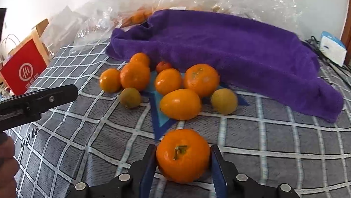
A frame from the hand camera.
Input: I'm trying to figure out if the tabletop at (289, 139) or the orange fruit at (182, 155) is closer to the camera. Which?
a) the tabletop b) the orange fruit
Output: b) the orange fruit
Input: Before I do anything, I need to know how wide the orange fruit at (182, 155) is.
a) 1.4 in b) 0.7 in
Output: a) 1.4 in
